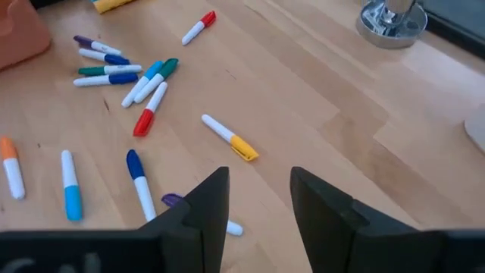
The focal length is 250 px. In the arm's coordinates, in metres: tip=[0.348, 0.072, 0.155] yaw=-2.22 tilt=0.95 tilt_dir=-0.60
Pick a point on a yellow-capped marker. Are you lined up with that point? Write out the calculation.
Yellow-capped marker: at (229, 138)
Spot straight below the gripper: (265, 242)
Error right in the picture ≈ -0.036 m
Error up in the picture ≈ 0.112 m
Picture right, in the arm's axes = (cos(yaw), sin(yaw)) = (cos(-2.22), sin(-2.22)) = (-0.605, -0.797)
Picture up, in the arm's axes = (-sin(yaw), cos(yaw)) = (0.797, -0.605)
Move = error right · picture right + error up · picture up = -0.036 · (-0.605, -0.797) + 0.112 · (0.797, -0.605) = (0.111, -0.039) m
Target = tip + move = (0.348, 0.072) + (0.111, -0.039) = (0.459, 0.033) m
Length of the move = √(0.111² + (-0.039)²) = 0.118 m
Lined up (within 0.02 m)? 0.118 ≥ 0.02, so no
